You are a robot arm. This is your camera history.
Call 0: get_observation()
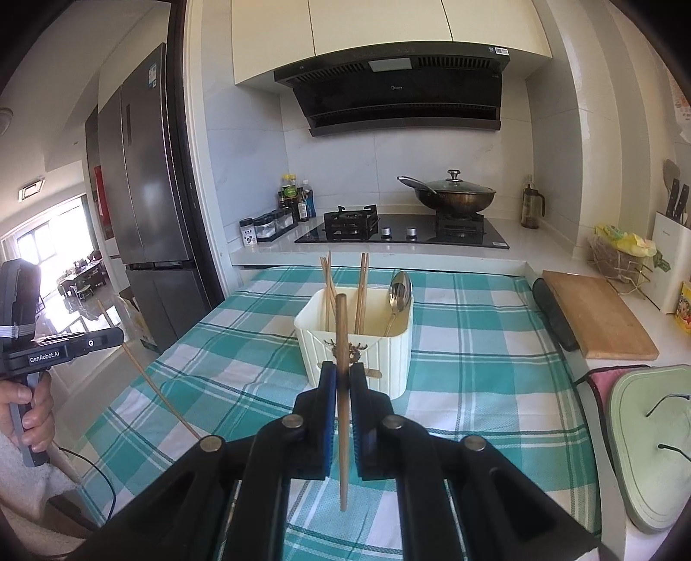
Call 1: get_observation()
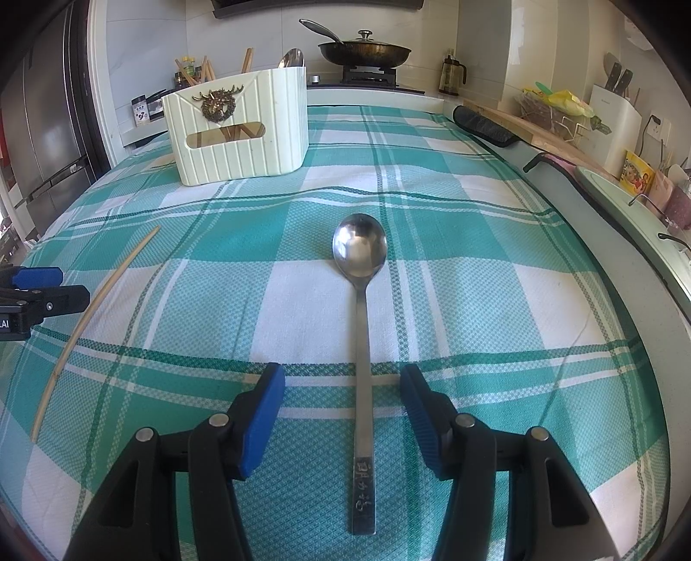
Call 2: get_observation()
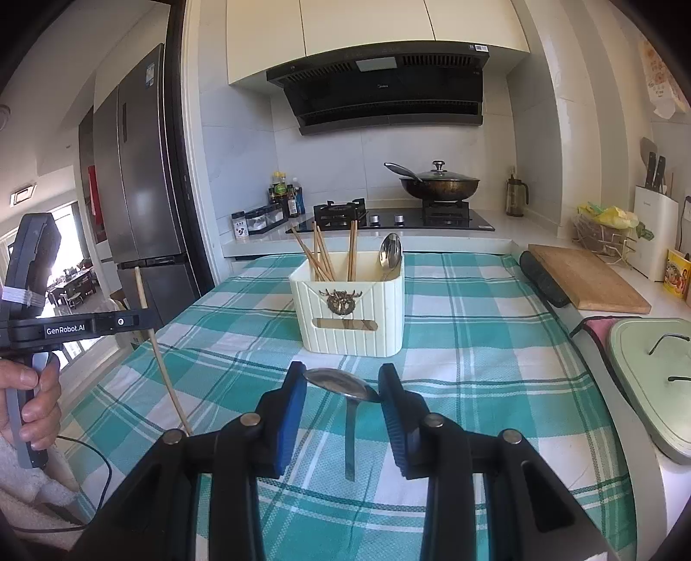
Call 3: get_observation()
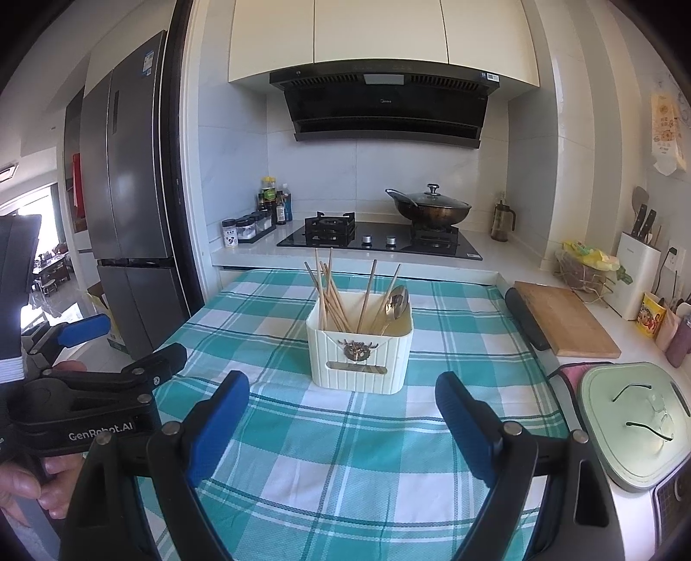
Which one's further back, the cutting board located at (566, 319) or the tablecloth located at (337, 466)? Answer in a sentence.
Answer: Between the cutting board located at (566, 319) and the tablecloth located at (337, 466), the greater distance from the camera belongs to the cutting board.
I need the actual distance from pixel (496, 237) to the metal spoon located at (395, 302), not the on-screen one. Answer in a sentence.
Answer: Measured point to point, pixel (496, 237) and the metal spoon located at (395, 302) are 95.3 cm apart.
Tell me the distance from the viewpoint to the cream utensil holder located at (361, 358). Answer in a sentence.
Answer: The distance from the camera to the cream utensil holder located at (361, 358) is 39.0 cm.
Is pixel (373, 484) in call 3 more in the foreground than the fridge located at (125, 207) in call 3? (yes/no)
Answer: yes
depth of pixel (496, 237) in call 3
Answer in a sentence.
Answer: Pixel (496, 237) in call 3 sits 109.2 cm from the camera.
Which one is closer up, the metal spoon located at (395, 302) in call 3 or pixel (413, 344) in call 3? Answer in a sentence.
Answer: Of the metal spoon located at (395, 302) in call 3 and pixel (413, 344) in call 3, the one in front from the camera's view is the metal spoon located at (395, 302) in call 3.
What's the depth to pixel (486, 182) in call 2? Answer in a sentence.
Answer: From the lens, pixel (486, 182) in call 2 is about 106.2 cm away.
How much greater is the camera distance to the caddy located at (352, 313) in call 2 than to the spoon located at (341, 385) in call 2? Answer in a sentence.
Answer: Relative to the spoon located at (341, 385) in call 2, the caddy located at (352, 313) in call 2 is further back by 23.6 cm.
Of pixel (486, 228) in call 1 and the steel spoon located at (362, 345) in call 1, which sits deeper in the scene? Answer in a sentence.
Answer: Of the pair pixel (486, 228) in call 1 and the steel spoon located at (362, 345) in call 1, the one farther out is pixel (486, 228) in call 1.
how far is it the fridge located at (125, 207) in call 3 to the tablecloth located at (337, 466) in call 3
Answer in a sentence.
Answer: The segment joining the fridge located at (125, 207) in call 3 and the tablecloth located at (337, 466) in call 3 has a length of 127.2 cm.
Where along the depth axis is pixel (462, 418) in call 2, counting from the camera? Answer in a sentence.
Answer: The range from the camera to pixel (462, 418) in call 2 is 26.6 cm.
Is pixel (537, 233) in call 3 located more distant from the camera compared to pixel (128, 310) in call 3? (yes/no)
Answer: no
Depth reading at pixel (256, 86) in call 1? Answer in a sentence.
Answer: As far as I can tell, pixel (256, 86) in call 1 is 18.5 cm from the camera.
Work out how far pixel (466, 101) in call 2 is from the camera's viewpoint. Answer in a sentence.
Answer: From the lens, pixel (466, 101) in call 2 is about 81.0 cm away.
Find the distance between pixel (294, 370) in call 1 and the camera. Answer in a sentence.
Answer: The distance between the lens and pixel (294, 370) in call 1 is 12.4 cm.
